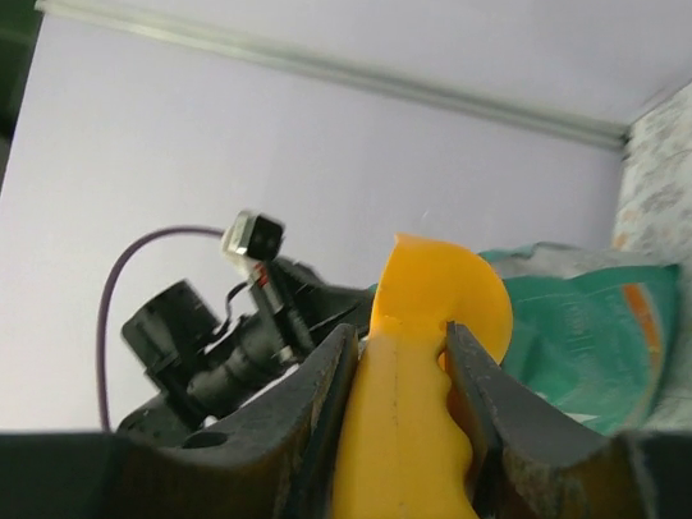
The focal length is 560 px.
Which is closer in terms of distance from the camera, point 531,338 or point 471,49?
point 531,338

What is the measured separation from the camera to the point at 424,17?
704mm

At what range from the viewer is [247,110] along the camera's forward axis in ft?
2.98

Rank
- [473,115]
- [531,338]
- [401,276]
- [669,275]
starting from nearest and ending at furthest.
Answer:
[401,276]
[531,338]
[669,275]
[473,115]

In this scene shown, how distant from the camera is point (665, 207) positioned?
25.17 inches

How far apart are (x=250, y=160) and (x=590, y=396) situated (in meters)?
0.66

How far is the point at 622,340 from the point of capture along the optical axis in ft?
1.33

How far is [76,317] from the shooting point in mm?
886

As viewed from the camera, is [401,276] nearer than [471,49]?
Yes

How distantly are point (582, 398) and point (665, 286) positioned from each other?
0.20 metres

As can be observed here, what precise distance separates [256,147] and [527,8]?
1.512 ft

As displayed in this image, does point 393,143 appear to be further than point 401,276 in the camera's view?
Yes

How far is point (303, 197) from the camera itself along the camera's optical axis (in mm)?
892

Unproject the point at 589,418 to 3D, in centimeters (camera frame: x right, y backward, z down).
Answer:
(18.8, -40.8, 12.3)

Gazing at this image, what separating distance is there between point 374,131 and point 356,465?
0.85 metres

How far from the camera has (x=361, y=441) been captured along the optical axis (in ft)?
0.30

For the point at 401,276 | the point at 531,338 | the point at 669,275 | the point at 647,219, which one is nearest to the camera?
the point at 401,276

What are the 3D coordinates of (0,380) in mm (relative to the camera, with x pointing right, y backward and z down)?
(-516, -880, 182)

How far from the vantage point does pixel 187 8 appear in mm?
846

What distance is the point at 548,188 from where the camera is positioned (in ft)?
2.88

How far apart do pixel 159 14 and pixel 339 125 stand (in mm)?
321

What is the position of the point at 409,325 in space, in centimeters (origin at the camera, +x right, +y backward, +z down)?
(1.9, -16.5, 2.0)

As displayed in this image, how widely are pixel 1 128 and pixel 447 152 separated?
2150mm
